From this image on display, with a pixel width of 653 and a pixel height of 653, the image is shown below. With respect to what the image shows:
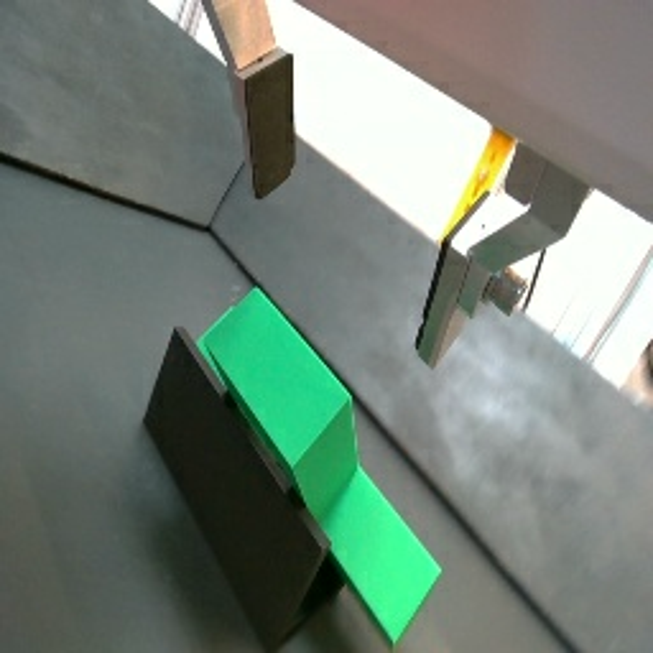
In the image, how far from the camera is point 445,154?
24.36 inches

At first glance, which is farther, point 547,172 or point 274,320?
point 274,320

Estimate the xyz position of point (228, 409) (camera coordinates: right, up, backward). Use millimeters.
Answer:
(-43, -28, -189)

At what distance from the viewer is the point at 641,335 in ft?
1.46

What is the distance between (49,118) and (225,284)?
20.8cm

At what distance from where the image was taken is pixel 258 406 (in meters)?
0.15

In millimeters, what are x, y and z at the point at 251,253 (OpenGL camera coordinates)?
(-89, 74, -525)

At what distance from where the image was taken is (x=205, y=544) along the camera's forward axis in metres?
0.19

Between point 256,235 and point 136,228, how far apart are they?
15.8 centimetres

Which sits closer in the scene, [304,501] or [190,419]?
[304,501]

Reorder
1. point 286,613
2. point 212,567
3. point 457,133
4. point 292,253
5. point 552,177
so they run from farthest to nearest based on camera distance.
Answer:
point 457,133
point 292,253
point 212,567
point 286,613
point 552,177

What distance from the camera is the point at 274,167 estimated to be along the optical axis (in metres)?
0.15

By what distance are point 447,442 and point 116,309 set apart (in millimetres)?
302

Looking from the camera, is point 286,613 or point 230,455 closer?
point 286,613

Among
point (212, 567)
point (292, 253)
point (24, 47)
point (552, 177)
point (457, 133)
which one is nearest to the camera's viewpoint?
point (552, 177)

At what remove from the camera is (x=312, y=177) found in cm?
58.2

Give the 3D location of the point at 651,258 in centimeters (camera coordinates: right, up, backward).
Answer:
(36.1, 5.7, -42.9)

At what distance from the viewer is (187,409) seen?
0.673ft

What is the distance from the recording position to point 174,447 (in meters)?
0.21

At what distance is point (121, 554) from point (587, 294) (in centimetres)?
52.2

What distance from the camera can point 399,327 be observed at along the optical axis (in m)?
0.45

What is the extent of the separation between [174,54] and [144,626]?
0.52m

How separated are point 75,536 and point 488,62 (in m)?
0.18
